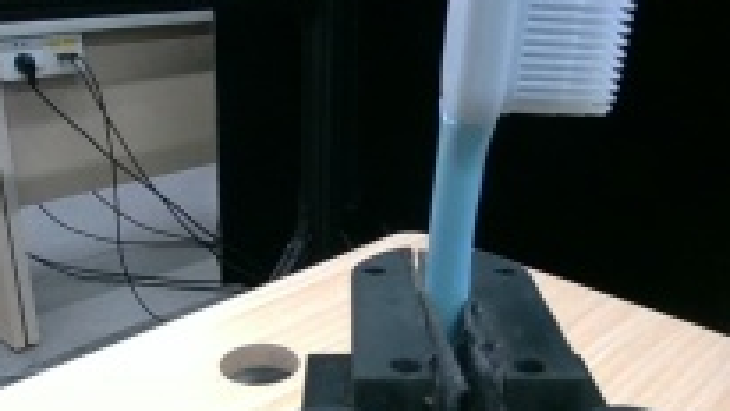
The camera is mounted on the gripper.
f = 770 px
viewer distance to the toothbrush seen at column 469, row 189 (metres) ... 0.09
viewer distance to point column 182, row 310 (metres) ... 1.72
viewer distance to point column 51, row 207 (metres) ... 2.09
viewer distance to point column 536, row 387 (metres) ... 0.08
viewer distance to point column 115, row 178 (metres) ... 1.60
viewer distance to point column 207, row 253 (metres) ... 1.97
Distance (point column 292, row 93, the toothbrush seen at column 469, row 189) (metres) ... 1.38
